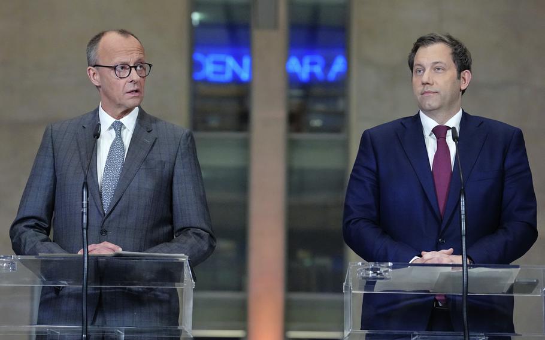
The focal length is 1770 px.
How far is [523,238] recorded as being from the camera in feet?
22.8

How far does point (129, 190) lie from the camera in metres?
7.09

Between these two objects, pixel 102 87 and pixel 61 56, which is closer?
pixel 102 87

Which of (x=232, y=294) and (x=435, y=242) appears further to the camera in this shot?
(x=232, y=294)

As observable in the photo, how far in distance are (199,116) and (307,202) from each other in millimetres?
1313

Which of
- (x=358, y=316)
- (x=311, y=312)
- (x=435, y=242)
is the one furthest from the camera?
(x=311, y=312)

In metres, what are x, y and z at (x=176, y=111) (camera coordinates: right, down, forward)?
(-0.89, -0.54, 16.50)

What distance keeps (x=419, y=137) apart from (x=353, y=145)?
9164mm

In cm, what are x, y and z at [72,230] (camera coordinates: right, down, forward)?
(-80, 24, 710)

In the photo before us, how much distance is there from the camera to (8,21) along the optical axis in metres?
16.7

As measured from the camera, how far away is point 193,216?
7167 millimetres

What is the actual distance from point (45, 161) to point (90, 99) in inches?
367

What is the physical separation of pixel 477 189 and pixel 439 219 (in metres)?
0.22

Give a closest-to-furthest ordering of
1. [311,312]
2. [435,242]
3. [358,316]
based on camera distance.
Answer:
[358,316] < [435,242] < [311,312]

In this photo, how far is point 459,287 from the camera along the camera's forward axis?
5607mm

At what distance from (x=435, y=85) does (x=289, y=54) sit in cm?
966

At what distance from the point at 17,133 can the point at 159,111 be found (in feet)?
4.41

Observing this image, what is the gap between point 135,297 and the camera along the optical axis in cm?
571

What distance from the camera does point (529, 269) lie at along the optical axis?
5.58 m

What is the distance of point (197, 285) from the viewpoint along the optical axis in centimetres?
1623

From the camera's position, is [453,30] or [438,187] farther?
[453,30]

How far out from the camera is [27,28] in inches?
658

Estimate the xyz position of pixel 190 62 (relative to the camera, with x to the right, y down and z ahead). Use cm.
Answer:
(-78, -102, 1684)
